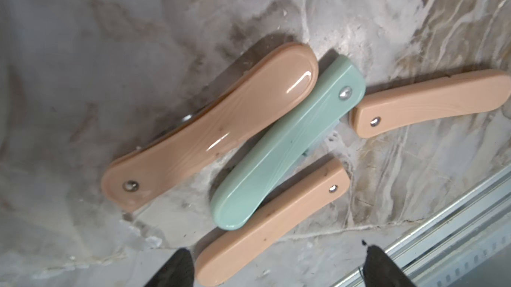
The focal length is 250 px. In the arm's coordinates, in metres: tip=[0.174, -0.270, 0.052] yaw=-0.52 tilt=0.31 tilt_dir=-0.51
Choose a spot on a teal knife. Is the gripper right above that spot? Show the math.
Teal knife: at (336, 94)
Spot straight below the gripper: (259, 197)
Offset right in the picture ≈ 0.035 m
Offset up in the picture ≈ 0.047 m
Picture right, in the arm's axes = (cos(yaw), sin(yaw)) = (cos(-0.52), sin(-0.52)) = (0.868, -0.497)
Picture up, in the arm's axes = (-sin(yaw), cos(yaw)) = (0.497, 0.868)
Move = offset right × picture right + offset up × picture up = 0.035 × (0.868, -0.497) + 0.047 × (0.497, 0.868) = (0.054, 0.023) m
Target = tip + move = (0.174, -0.270) + (0.054, 0.023) = (0.228, -0.247) m
Distance to move = √(0.054² + 0.023²) = 0.059 m
Lined up (within 0.02 m)? 0.059 ≥ 0.02, so no
